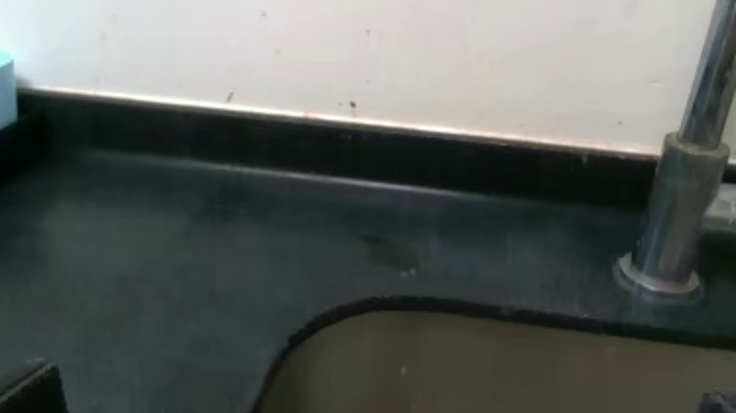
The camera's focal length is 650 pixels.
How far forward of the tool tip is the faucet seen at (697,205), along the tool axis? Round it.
0.25 metres.
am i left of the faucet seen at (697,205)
Yes.
